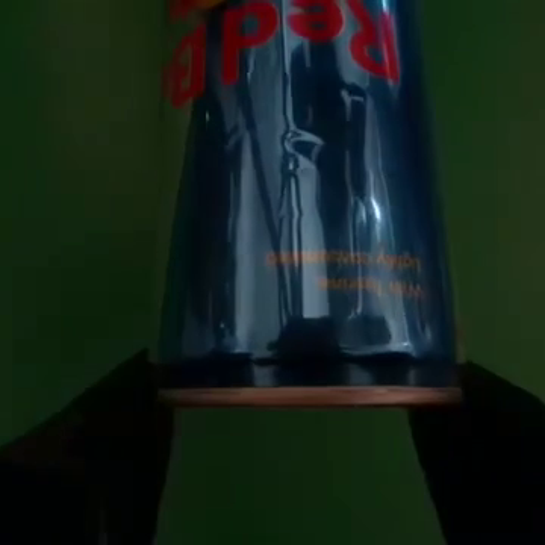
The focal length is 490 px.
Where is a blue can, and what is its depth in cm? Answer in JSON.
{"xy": [309, 318], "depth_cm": 6.5}
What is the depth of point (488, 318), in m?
0.18
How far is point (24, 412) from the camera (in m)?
0.16
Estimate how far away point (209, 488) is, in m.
0.17
